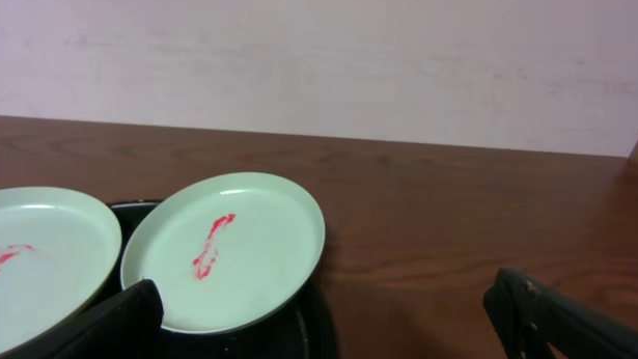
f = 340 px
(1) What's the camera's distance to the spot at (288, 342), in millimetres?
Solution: 257 millimetres
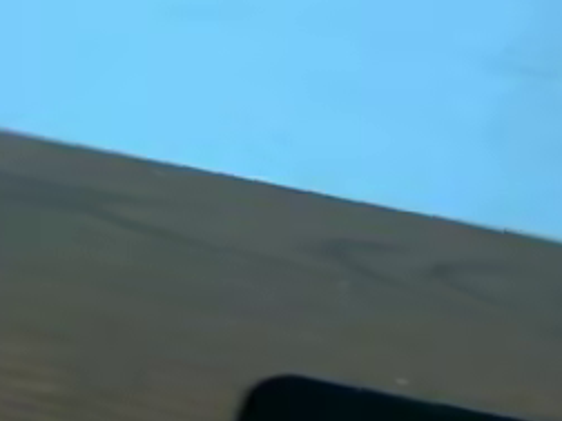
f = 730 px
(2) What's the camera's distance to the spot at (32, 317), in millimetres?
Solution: 429 millimetres
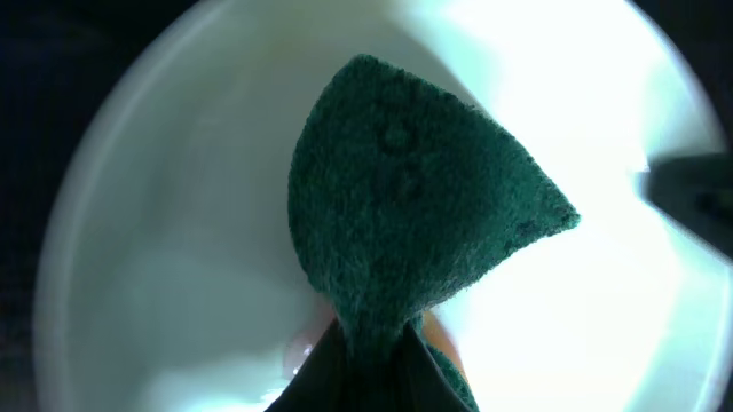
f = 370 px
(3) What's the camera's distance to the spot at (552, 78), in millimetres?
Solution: 117 millimetres
